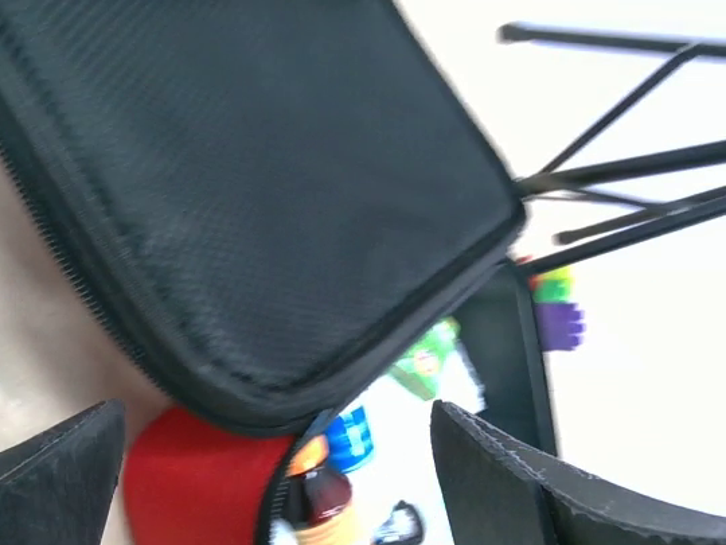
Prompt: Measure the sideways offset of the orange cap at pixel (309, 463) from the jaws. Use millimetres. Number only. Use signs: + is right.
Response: 11

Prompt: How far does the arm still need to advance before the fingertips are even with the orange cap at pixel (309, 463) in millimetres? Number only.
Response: 31

